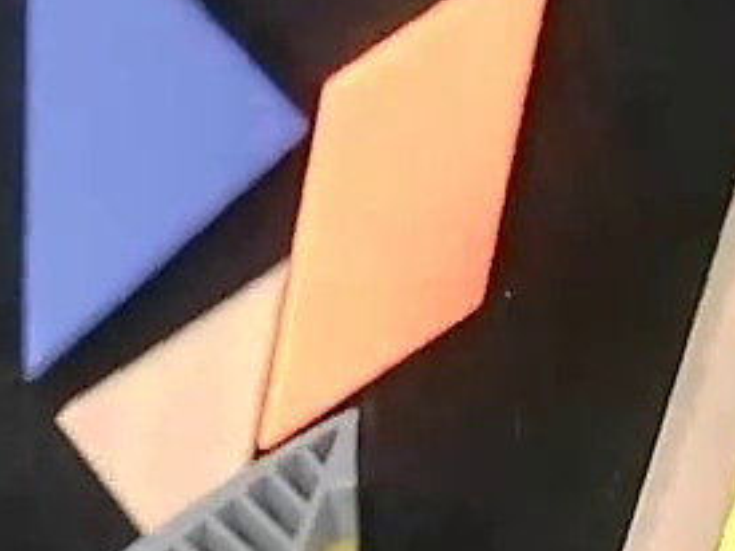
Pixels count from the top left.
How far is the blue triangle @ <129, 105> from me, looking through this camera (centimetres)? A rough figure will do.
14 cm.
Is distance camera to the orange parallelogram @ <410, 188> smaller than 35 cm? Return a boolean.
True
Say the depth of the spot at pixel <279, 442>. Answer in centimetres. A rough figure will do.
16 cm.
Estimate depth: the spot at pixel <388, 303>. Answer in centimetres. A rough figure will do.
16 cm.
Give me the range from the camera to the spot at pixel <351, 341>. Answer in centimetres. A rough figure will do.
16 cm.
